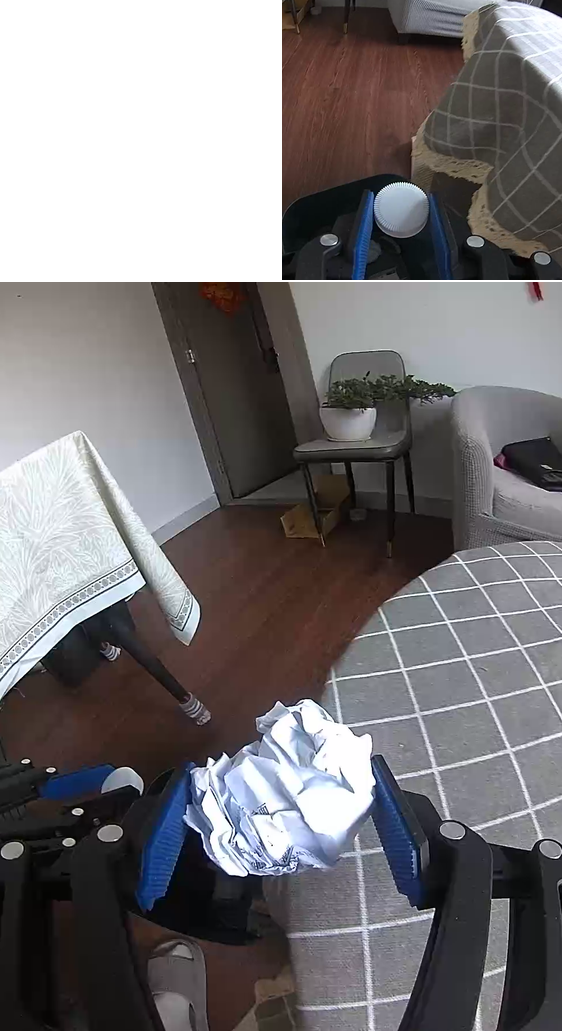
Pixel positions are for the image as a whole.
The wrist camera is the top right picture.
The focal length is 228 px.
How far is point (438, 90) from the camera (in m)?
0.935
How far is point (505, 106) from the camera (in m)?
0.212
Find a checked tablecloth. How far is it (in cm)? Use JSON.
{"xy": [543, 132], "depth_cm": 15.7}
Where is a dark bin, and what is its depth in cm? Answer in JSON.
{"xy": [314, 209], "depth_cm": 34.4}
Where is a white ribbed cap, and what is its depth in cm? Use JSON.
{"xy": [401, 209], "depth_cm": 11.9}
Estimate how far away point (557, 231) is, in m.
0.168
